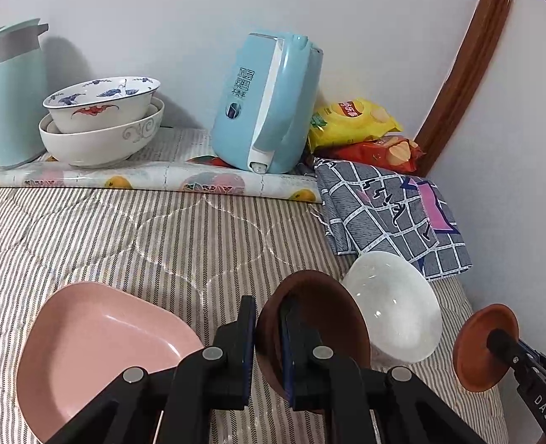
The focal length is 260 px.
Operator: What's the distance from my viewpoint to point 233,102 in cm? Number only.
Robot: 32.1
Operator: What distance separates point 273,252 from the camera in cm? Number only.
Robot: 29.4
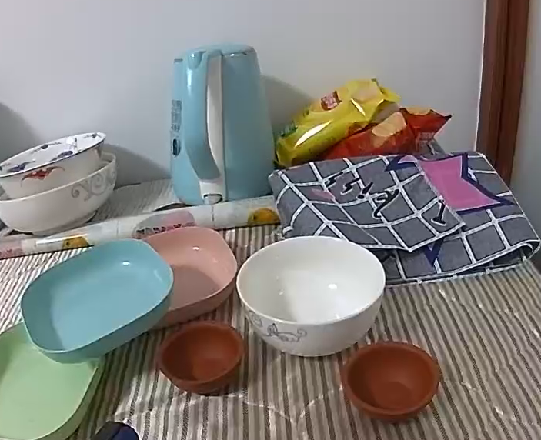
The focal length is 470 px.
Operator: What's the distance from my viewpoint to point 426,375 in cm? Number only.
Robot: 33.0
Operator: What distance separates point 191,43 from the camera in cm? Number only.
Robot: 68.0
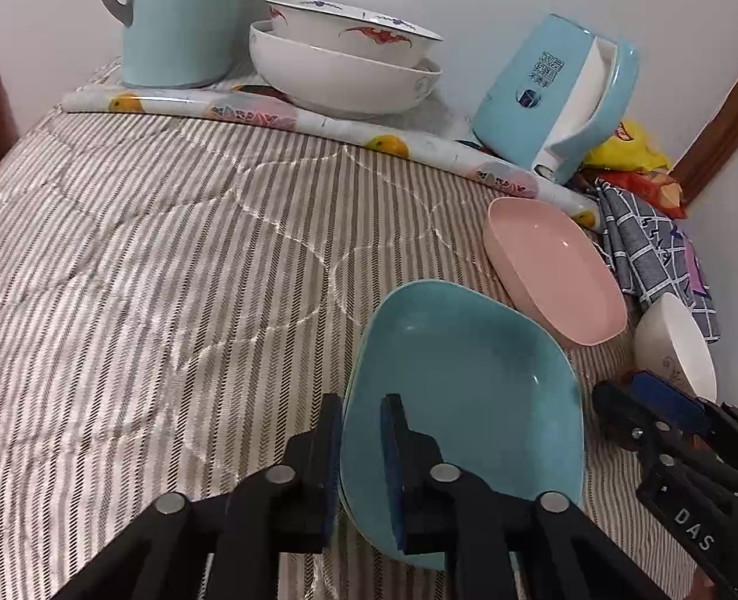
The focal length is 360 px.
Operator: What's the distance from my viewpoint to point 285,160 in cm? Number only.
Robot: 26.6
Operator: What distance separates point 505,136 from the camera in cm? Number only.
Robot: 36.0
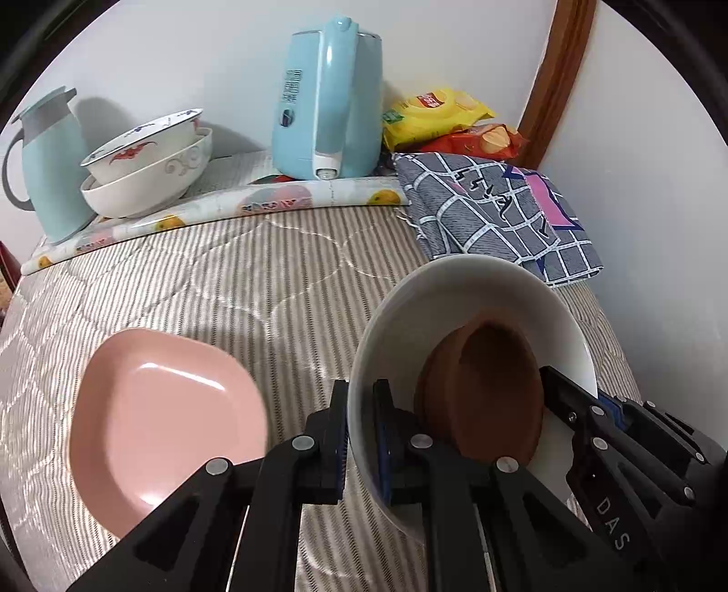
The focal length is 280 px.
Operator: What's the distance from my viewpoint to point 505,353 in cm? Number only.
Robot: 11.9
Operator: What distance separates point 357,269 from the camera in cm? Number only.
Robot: 25.8
